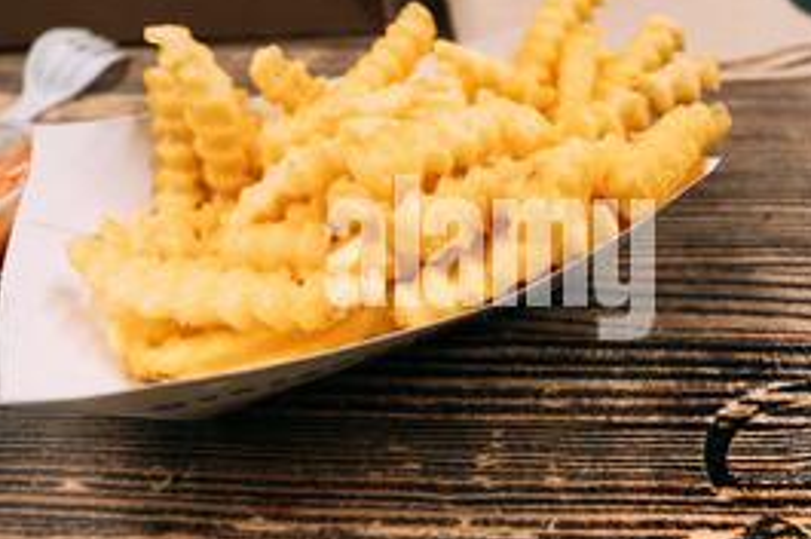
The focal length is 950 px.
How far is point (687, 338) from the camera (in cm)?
22.3
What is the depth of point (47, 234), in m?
0.21
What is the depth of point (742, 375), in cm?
21.2
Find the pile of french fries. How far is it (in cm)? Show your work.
Location: (390, 182)
Edge pixels: (84, 274), (714, 78)
Size in pixels = √((714 − 84)² + (274 − 78)²) = 660 px
Physical size ≈ 12.7 cm
Depth = focal length × physical size / size in pixels = 950 × 12.7 / 660 = 18.3 cm
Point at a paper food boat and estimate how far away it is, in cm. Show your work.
Location: (65, 307)
Edge pixels: (4, 277), (671, 203)
Size in pixels = √((671 − 4)² + (277 − 203)²) = 671 px
Physical size ≈ 13.5 cm
Depth = focal length × physical size / size in pixels = 950 × 13.5 / 671 = 19.1 cm
